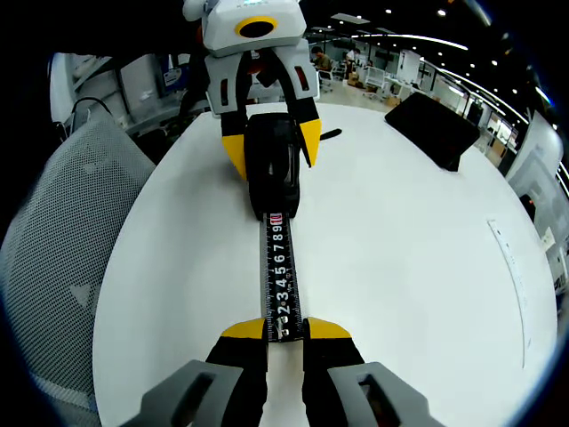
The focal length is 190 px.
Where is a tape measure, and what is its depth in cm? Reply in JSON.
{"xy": [283, 315], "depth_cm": 11.8}
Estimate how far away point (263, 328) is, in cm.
9.0
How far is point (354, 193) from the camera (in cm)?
20.5
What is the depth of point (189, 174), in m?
0.234
